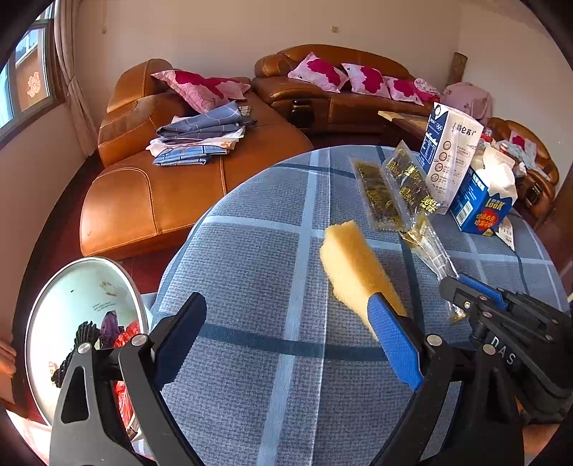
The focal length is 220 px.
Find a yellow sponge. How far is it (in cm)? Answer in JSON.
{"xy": [357, 275], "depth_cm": 13.9}
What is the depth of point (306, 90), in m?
1.410
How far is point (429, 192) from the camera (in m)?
0.189
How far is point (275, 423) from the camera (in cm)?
9.6
